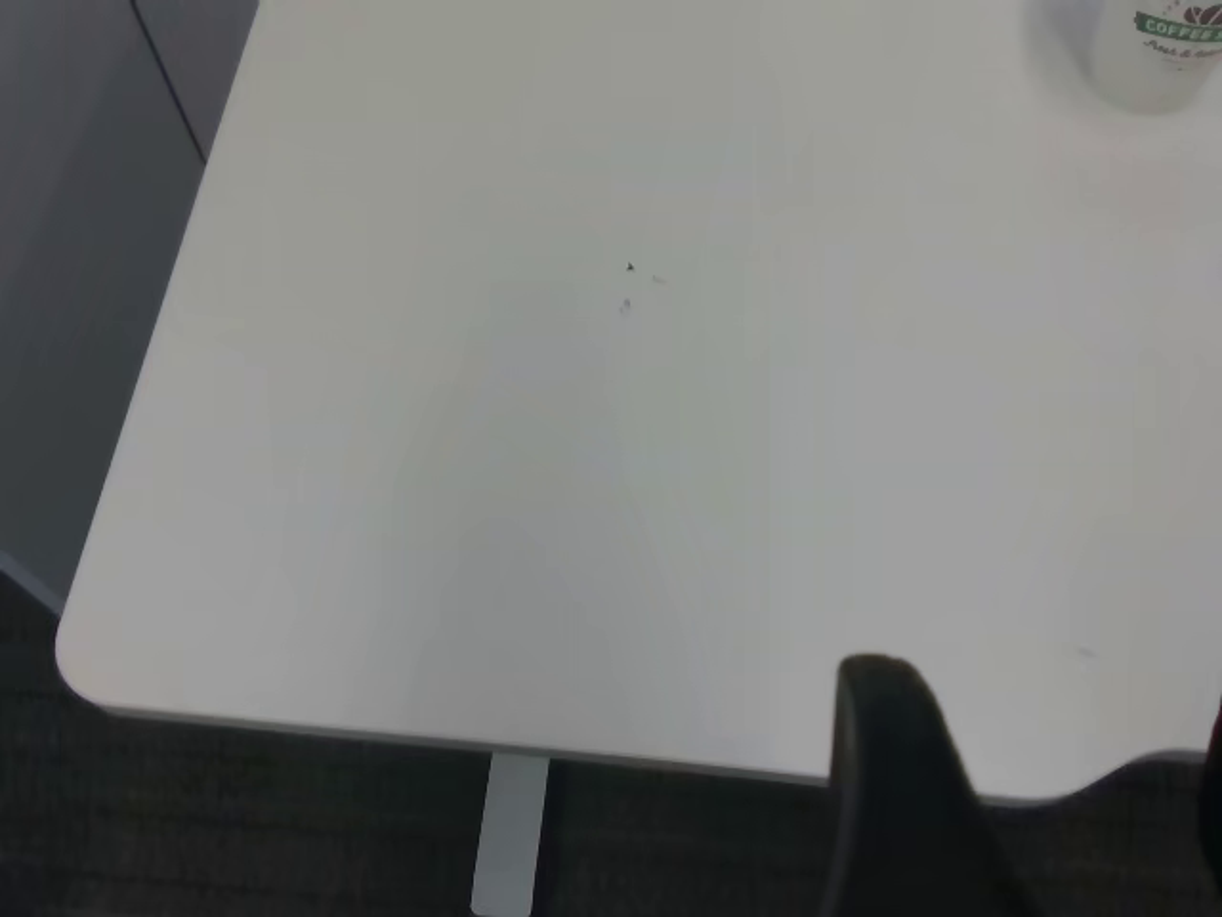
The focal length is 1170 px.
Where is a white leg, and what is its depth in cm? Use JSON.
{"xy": [499, 877], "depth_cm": 119.8}
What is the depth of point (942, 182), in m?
0.58
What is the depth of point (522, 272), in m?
0.57
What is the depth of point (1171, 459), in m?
0.52
